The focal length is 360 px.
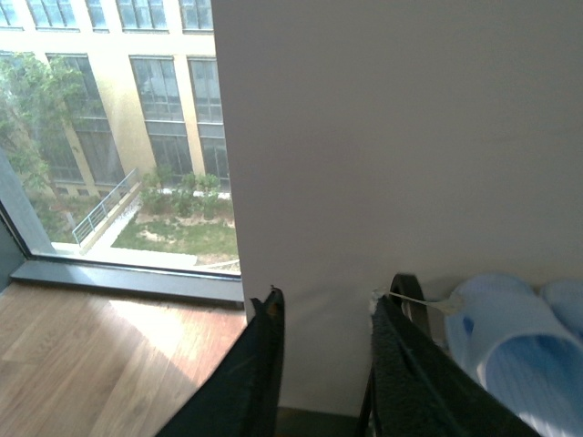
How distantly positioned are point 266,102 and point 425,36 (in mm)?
141

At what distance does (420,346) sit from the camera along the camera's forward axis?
72 mm

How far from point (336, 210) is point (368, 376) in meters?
0.325

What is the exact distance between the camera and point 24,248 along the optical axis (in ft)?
3.626

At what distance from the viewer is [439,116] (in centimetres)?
31.6

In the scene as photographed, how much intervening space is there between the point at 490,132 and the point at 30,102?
90.7cm

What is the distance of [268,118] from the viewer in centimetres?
34.0

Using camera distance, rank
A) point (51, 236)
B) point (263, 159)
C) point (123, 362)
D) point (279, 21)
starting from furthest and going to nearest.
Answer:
point (51, 236)
point (123, 362)
point (263, 159)
point (279, 21)

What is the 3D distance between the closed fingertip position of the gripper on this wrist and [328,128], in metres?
0.261

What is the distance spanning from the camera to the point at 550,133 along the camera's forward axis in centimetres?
31.2

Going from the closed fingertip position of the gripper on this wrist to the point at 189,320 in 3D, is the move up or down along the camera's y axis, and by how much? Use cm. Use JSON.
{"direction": "down", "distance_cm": 23.4}

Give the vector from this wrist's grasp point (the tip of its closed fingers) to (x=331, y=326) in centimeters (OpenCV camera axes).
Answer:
(0.0, 0.2, -2.0)

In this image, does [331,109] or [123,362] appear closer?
[331,109]

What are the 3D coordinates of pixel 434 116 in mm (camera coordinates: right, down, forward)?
(126, -94, 317)

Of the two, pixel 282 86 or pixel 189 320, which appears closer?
pixel 282 86

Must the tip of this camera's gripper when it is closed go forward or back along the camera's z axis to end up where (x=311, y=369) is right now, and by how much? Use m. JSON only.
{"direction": "back", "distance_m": 0.033}

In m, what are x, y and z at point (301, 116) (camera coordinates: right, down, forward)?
(0.010, -0.098, 0.334)

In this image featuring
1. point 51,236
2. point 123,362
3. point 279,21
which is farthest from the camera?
point 51,236

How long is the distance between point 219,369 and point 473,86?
31.7cm

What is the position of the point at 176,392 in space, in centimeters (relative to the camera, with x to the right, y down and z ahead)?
(-25.2, 37.0, 79.2)

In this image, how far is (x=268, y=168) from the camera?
0.371 meters

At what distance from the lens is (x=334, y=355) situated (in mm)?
83

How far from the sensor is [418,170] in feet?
1.142

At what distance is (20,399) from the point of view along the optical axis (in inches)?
31.25

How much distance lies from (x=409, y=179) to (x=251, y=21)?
0.200 metres

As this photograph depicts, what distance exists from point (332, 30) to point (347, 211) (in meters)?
0.175

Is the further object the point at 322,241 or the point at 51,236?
the point at 51,236
